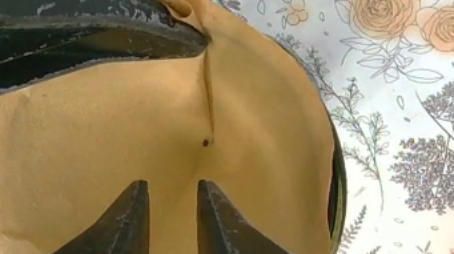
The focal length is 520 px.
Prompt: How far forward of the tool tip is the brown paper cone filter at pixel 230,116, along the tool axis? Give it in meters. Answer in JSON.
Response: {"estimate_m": 0.026}

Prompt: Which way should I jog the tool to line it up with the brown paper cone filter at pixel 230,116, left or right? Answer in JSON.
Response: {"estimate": "right"}

